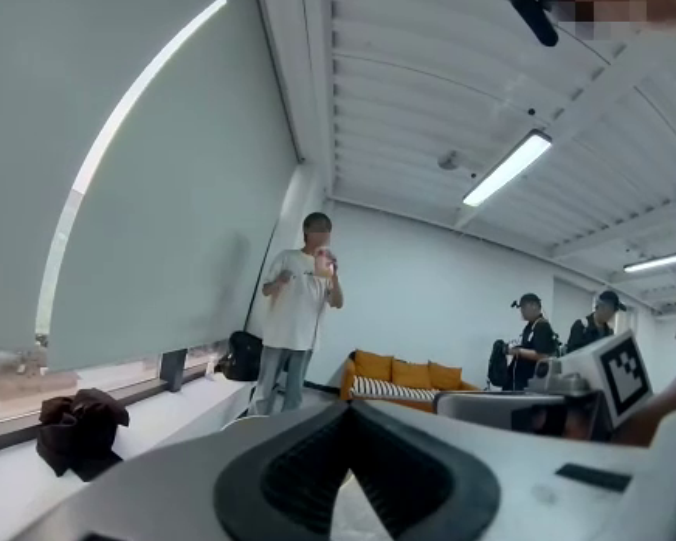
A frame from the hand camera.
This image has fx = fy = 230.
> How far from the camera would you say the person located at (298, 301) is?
144cm
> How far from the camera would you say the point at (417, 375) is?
273cm
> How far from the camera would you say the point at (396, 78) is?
154cm
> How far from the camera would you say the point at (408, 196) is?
319cm
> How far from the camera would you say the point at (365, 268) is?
323cm
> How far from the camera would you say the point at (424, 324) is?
309cm
